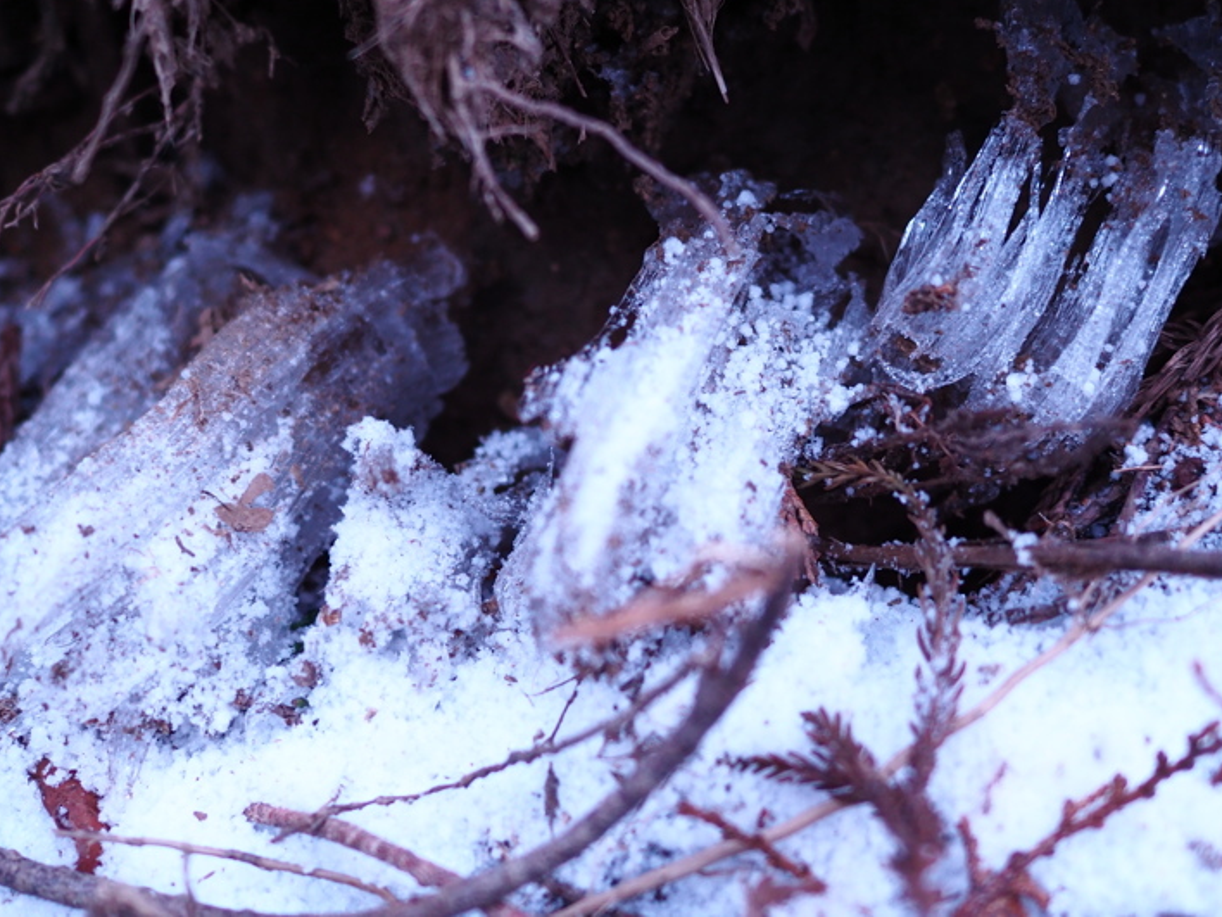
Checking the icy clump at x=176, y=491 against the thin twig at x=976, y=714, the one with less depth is the thin twig.
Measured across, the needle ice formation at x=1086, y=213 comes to 4.3 centimeters.
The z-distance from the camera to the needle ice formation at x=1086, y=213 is 20.0 centimeters.
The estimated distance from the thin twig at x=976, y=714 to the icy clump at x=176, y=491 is 12.7 centimeters.
